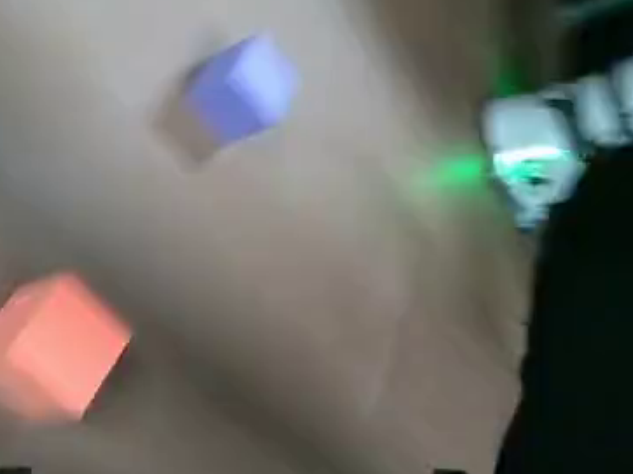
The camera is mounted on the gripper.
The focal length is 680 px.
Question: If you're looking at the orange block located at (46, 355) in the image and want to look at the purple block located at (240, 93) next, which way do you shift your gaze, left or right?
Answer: Right.

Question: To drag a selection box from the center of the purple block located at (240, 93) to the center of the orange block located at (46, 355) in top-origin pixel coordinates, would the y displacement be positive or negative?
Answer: Positive.

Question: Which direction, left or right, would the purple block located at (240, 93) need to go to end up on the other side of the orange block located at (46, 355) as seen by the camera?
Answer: Left.

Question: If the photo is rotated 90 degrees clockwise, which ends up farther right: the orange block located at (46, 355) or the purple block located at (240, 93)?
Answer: The purple block.

